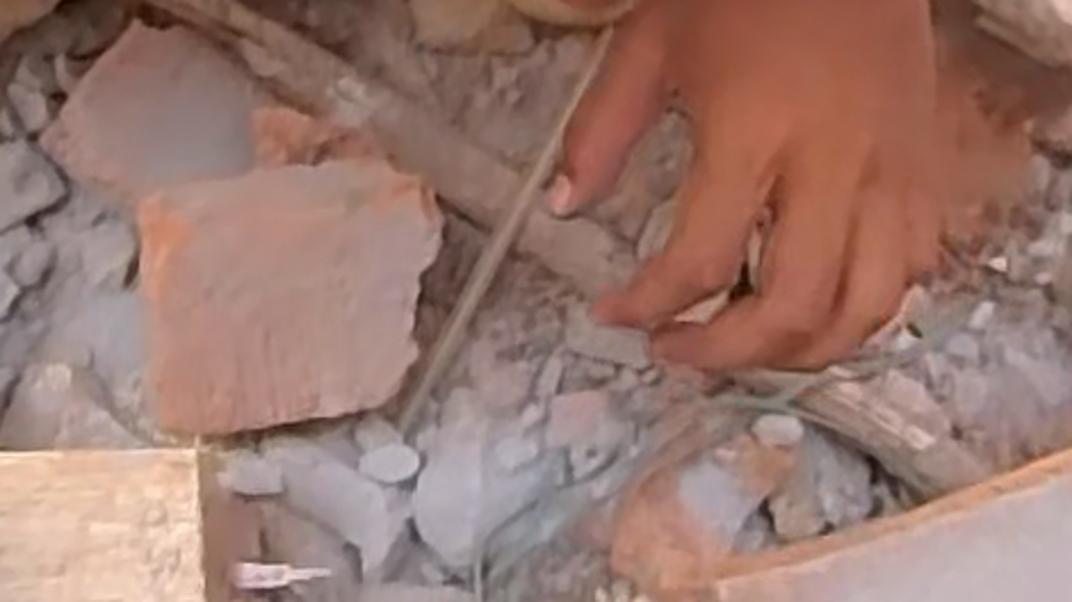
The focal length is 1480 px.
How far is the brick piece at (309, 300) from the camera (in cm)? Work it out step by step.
Endpoints: (138, 243), (441, 243)
Actual span ≈ 10.4 cm
Span in pixels = 441 - 138 = 303 px
Distance = focal length · actual span / span in pixels = 1480 · 10.4 / 303 = 50.8 cm
